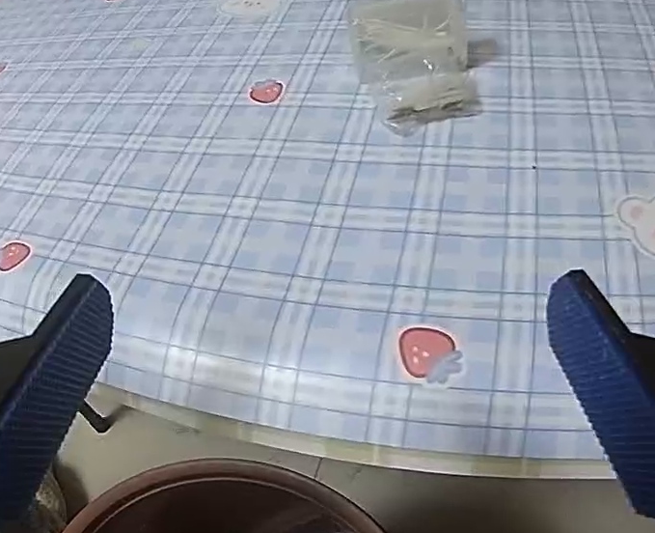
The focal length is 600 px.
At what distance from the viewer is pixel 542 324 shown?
259 millimetres

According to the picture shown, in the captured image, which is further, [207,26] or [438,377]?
[207,26]

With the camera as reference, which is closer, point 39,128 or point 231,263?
point 231,263

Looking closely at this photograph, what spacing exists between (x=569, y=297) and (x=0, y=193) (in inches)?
15.70

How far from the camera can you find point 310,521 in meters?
0.461

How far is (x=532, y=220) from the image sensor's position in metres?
0.297

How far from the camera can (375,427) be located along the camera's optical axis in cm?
25.6

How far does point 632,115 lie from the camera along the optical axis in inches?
12.98

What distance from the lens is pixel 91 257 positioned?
332mm

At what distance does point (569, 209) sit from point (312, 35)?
0.260m

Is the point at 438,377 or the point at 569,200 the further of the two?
the point at 569,200

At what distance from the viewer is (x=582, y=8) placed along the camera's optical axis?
0.415 meters

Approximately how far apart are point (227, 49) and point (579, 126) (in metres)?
0.283

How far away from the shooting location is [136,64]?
0.468 metres

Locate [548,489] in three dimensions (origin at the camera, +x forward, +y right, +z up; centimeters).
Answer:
(66.3, 26.2, -28.6)

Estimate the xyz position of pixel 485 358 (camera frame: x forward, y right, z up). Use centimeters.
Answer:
(25.5, 6.8, -4.3)

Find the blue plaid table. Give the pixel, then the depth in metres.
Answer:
(525, 276), 0.278 metres

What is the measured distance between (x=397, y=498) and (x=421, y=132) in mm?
505
